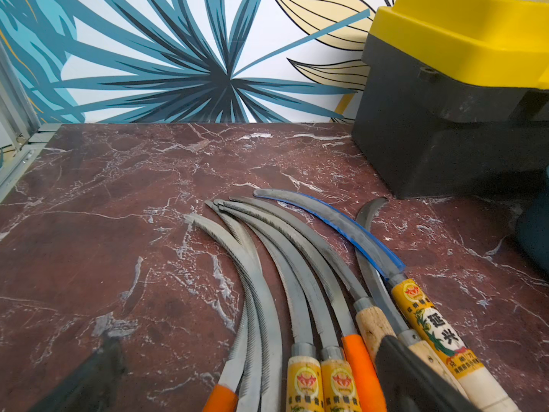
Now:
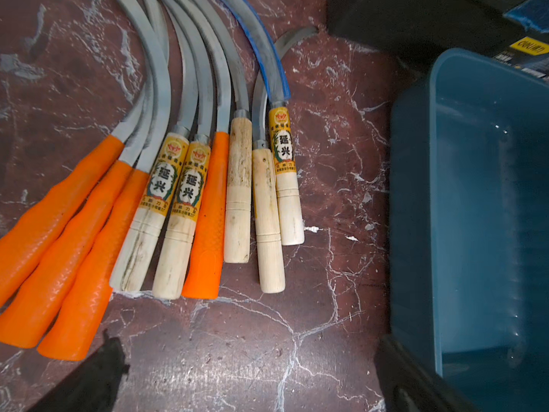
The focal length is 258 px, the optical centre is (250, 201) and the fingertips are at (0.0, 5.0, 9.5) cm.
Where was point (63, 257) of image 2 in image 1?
out of view
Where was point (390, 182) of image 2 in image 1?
out of view
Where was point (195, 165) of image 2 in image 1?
[346, 401]
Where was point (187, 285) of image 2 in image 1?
out of view
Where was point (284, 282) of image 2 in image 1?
out of view
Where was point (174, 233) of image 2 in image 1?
out of view
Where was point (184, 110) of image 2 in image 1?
[296, 319]
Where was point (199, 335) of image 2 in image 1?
out of view
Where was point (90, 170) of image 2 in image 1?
out of view
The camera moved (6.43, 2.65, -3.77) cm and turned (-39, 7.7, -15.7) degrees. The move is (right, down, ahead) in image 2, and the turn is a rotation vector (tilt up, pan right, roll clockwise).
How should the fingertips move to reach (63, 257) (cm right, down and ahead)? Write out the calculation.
In image 1: out of view, so can't triangulate
Depth ≈ 19.5 cm
Right of the camera ≈ -14.2 cm
Down from the camera ≈ 4.0 cm
From the fingertips = (right, down, depth) - fingertips = (-14.2, 4.0, 19.5) - (0.0, 5.0, 9.5) = (-14.2, -1.0, 10.0) cm
Between the fingers? no
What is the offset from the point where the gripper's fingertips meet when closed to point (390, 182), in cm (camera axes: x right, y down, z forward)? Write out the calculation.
In image 1: out of view, so can't triangulate
Depth ≈ 29.7 cm
Right of the camera ≈ 16.1 cm
Down from the camera ≈ -2.0 cm
From the fingertips = (right, down, depth) - fingertips = (16.1, -2.0, 29.7) - (0.0, 5.0, 9.5) = (16.1, -7.0, 20.2) cm
Between the fingers? no
